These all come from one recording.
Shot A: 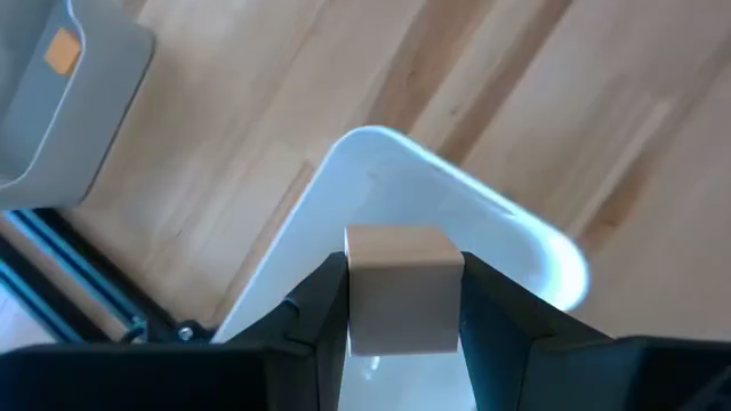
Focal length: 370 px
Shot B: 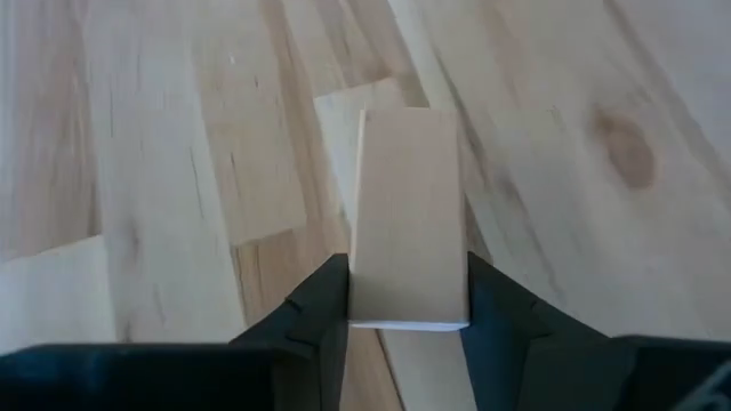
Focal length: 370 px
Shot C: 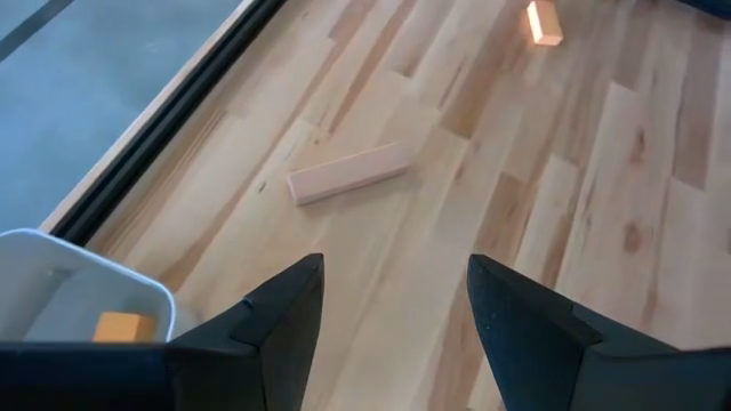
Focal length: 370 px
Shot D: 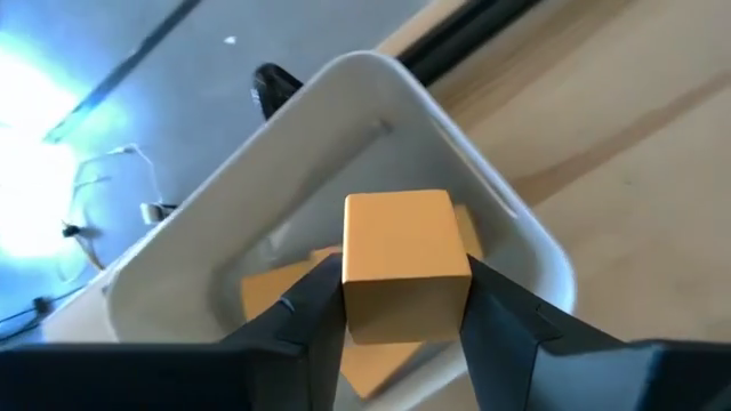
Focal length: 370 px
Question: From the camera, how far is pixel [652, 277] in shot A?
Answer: Pixel [652, 277] in shot A has a depth from the camera of 23.1 centimeters.

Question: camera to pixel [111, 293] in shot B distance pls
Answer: Relative to the camera, pixel [111, 293] in shot B sits at a depth of 13.0 centimeters.

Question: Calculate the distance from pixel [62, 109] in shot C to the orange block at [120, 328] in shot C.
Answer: The segment joining pixel [62, 109] in shot C and the orange block at [120, 328] in shot C has a length of 142.5 centimeters.

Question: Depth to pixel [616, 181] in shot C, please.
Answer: The distance between the lens and pixel [616, 181] in shot C is 41.1 centimeters.

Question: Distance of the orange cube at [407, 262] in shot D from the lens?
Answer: From the lens, the orange cube at [407, 262] in shot D is about 8.8 centimeters away.

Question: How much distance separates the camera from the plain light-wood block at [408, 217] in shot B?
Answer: The depth of the plain light-wood block at [408, 217] in shot B is 9.5 centimeters.

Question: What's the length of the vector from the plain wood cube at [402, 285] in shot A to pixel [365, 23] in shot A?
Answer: The plain wood cube at [402, 285] in shot A and pixel [365, 23] in shot A sit about 24.5 centimeters from each other.

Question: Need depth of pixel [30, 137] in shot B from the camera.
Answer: Relative to the camera, pixel [30, 137] in shot B sits at a depth of 14.8 centimeters.

